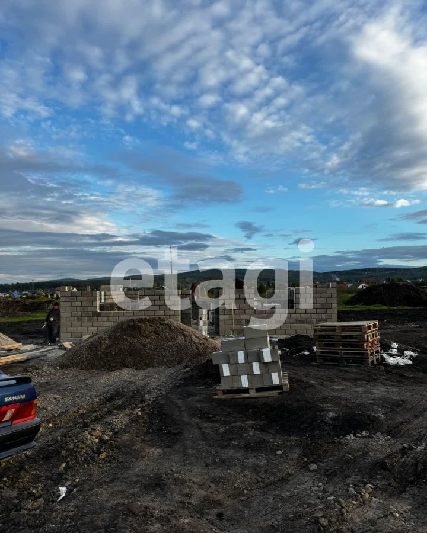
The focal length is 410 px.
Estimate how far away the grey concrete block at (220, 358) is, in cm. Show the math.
Edges: (211, 358), (229, 358)
Real size: about 35.4 cm
Size in pixels = 229 - 211 = 18 px
Distance from the camera = focal length * real size / size in pixels = 410 * 35.4 / 18 = 806.3 cm
